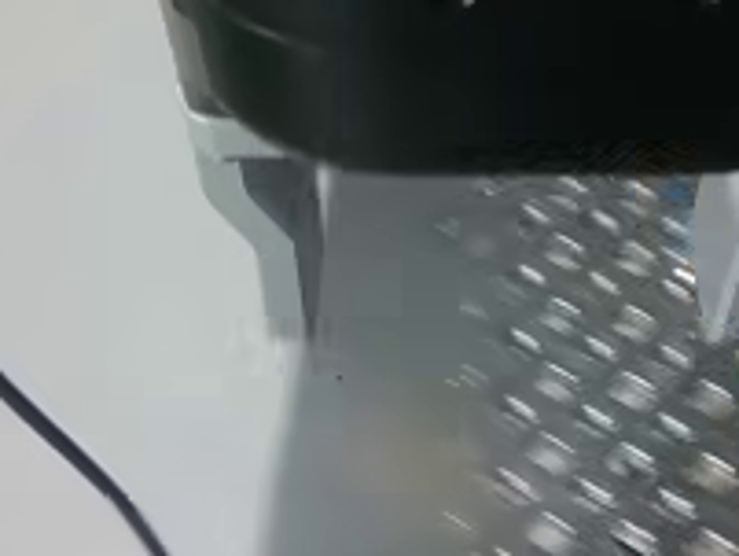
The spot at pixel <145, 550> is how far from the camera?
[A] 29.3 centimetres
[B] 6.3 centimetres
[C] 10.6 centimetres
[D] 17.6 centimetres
A
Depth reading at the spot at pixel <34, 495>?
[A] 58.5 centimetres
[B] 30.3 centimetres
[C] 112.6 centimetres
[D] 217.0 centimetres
B
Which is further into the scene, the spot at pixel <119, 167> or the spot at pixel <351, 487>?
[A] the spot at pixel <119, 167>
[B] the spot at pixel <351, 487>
A
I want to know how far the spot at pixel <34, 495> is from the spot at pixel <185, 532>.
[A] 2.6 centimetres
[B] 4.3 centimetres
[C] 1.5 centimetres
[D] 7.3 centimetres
B
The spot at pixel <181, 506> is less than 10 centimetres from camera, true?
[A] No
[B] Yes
A
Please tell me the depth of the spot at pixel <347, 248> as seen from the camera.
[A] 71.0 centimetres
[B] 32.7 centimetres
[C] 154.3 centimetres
B
